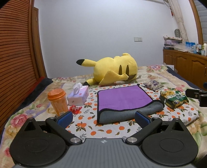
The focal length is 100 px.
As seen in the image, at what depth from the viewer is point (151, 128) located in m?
0.074

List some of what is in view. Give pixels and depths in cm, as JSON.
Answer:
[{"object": "green snack pack", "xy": [173, 99], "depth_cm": 38.2}, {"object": "purple towel", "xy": [123, 97], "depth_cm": 54.0}, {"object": "yellow plush", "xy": [114, 70], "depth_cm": 76.6}, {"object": "orange cup", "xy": [57, 102], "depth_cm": 35.3}, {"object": "orange-print cloth", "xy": [114, 129], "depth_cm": 33.2}]

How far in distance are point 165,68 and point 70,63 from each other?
1.672m

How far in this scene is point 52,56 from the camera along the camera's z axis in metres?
1.704

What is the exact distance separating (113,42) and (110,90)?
1.356 m

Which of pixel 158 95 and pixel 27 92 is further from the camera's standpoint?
pixel 27 92

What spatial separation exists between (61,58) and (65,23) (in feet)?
2.439

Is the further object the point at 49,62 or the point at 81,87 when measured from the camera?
the point at 49,62

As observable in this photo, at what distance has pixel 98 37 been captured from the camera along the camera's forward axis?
1623mm

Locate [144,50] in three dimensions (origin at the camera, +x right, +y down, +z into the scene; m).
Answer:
(0.828, -0.790, 1.739)

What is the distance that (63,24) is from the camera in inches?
57.30

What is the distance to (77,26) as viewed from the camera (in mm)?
1500

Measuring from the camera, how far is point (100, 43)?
1668 mm

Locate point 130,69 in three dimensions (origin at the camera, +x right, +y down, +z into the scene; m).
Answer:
(0.216, -0.164, 0.763)

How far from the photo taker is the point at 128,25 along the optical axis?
1.532 metres

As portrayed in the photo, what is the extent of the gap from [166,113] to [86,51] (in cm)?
171.8

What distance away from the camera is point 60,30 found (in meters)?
1.497

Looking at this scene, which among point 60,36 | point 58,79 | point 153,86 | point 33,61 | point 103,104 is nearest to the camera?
point 103,104
